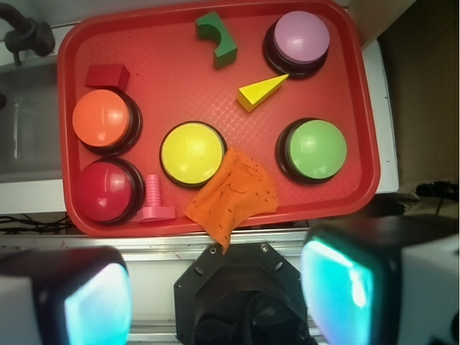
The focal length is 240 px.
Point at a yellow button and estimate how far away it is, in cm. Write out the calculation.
Location: (190, 152)
Endpoints: (163, 139), (218, 167)
Apparent size = sqrt((218 - 163)^2 + (167 - 139)^2) = 62 px
Real size: about 7.5 cm
Distance = focal length * real size / apparent size = 240 * 7.5 / 62 = 29.0 cm
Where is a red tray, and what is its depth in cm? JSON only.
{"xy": [172, 79], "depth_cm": 32.3}
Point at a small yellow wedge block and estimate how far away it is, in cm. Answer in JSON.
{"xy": [261, 91], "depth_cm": 28.5}
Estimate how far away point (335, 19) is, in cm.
32.4
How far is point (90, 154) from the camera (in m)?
0.315
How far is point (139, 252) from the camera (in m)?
0.289
